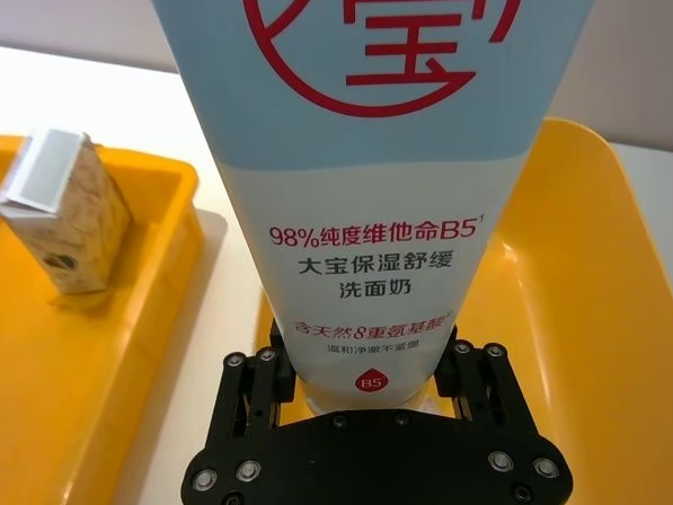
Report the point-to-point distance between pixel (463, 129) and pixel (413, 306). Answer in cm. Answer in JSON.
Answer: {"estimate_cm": 5.0}
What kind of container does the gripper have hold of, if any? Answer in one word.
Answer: Tube
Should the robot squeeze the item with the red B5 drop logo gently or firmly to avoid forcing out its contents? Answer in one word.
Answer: Gently
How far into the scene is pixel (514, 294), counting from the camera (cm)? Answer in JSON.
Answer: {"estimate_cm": 33.8}
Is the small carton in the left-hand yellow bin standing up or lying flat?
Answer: Standing up
